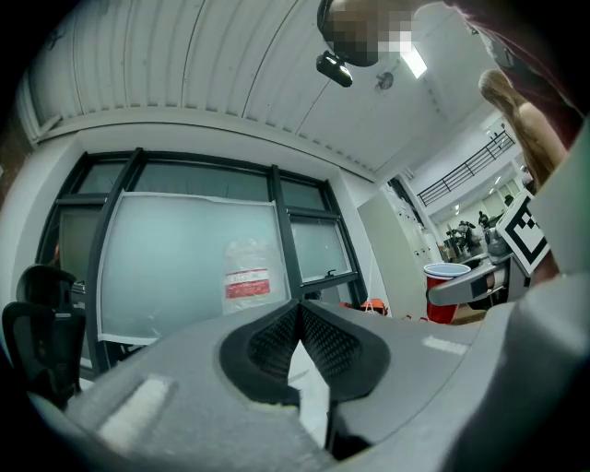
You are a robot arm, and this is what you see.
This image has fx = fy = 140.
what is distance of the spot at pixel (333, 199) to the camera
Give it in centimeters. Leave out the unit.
206.4

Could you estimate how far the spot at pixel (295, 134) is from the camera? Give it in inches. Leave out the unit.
65.3

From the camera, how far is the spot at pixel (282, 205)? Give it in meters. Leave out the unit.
1.496

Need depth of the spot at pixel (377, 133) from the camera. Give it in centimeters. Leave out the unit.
174.8

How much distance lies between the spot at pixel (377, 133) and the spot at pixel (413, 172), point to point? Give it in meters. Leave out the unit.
7.308

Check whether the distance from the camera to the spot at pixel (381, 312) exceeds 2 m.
No

